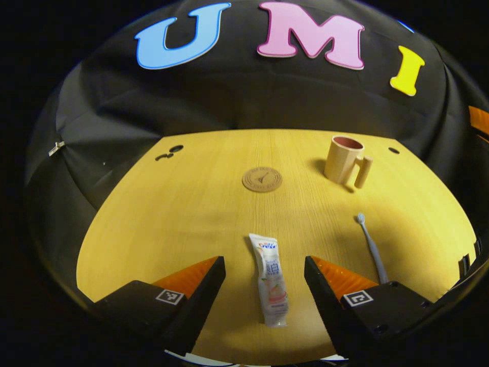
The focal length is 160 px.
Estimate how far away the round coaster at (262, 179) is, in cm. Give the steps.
Real size ≈ 9.4 cm
Edge pixels: (241, 179), (282, 179)
Size in pixels = 282 - 241 = 41 px
Depth = focal length × real size / size in pixels = 160 × 9.4 / 41 = 36.7 cm
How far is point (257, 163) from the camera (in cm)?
42.4
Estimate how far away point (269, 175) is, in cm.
38.5
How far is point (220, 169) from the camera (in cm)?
40.2
